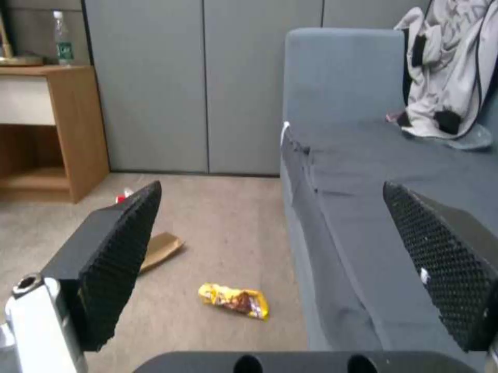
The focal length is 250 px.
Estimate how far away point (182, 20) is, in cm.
125.4
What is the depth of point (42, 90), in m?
1.061
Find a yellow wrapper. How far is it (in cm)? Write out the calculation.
Location: (233, 300)
Edge pixels: (198, 292), (268, 307)
Size in the image = √((268 − 198)² + (307 − 292)²) = 72 px
Physical size ≈ 20.3 cm
Distance = focal length × physical size ÷ size in the image = 250 × 20.3 ÷ 72 = 70.5 cm
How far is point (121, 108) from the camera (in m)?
1.405
